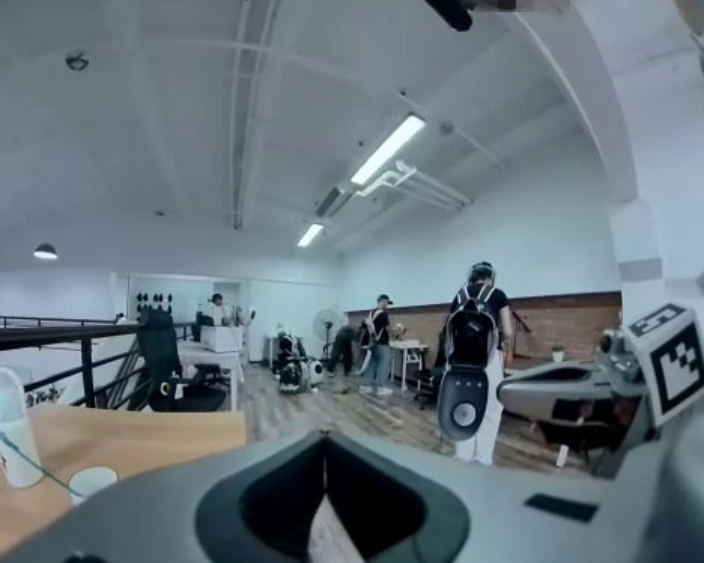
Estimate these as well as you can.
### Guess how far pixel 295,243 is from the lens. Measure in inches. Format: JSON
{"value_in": 206.5}

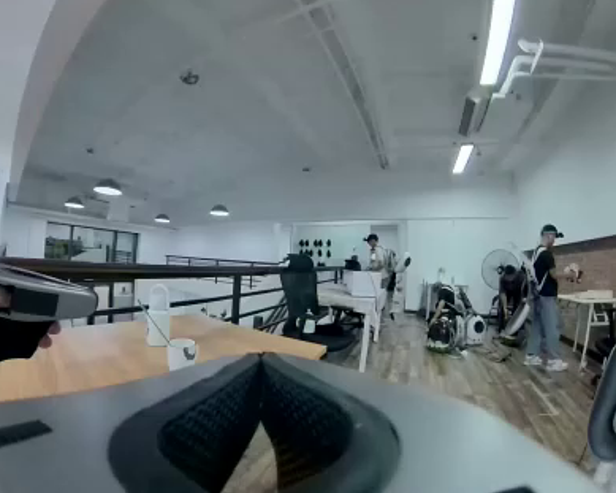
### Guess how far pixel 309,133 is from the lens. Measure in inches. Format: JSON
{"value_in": 157.5}

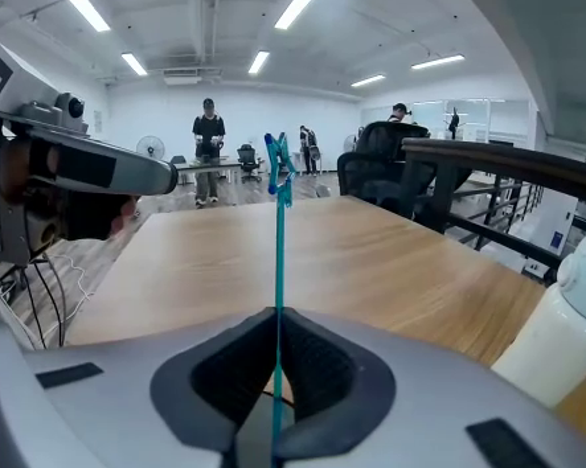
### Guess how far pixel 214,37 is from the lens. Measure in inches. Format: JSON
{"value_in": 104.5}

